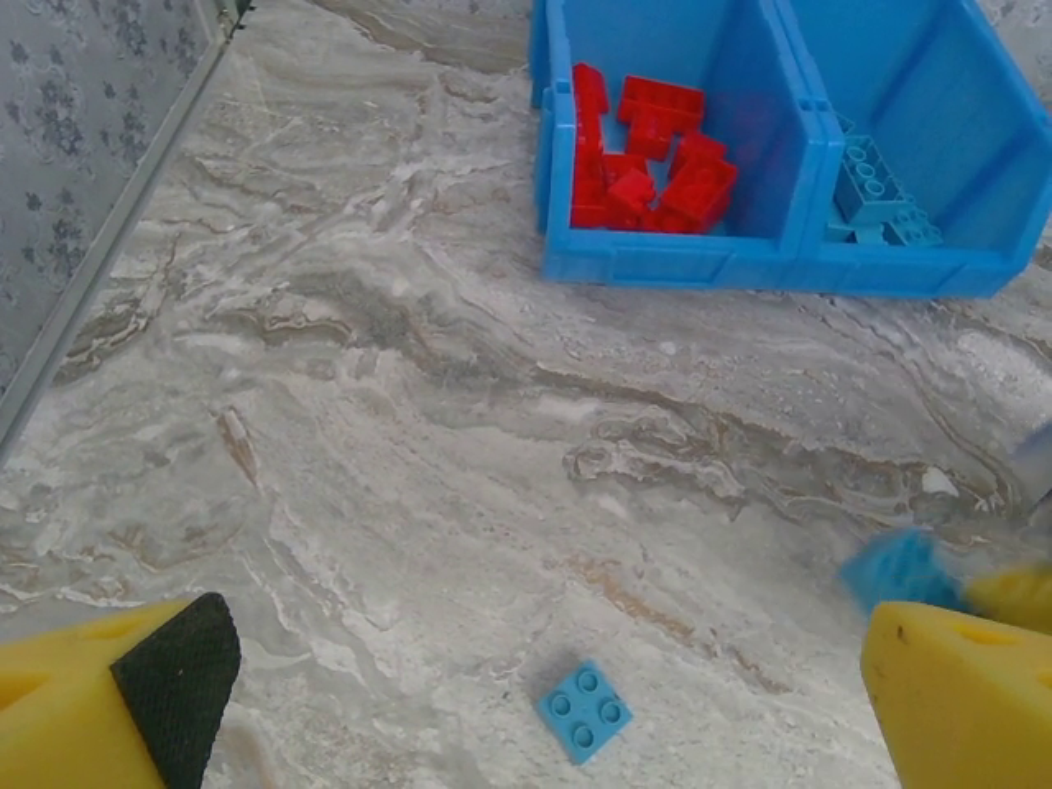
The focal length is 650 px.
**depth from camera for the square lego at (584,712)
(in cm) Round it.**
29 cm.

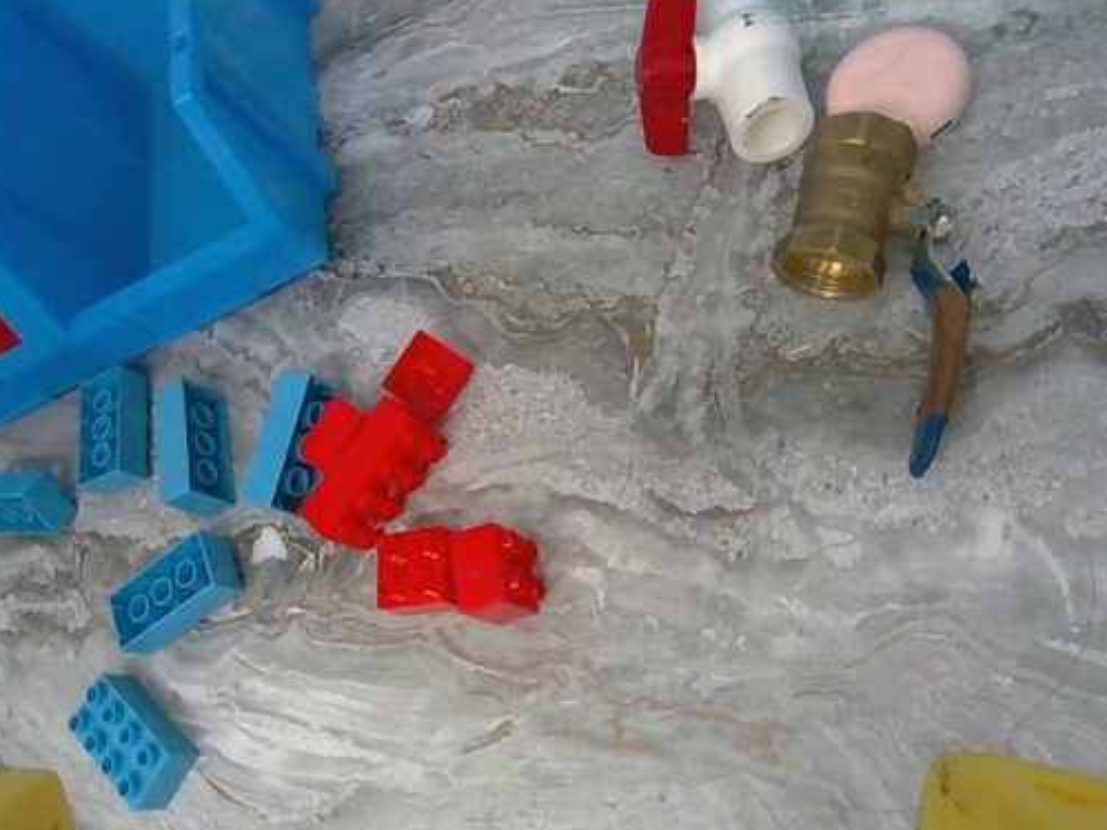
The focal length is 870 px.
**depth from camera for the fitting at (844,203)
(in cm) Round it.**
30 cm.

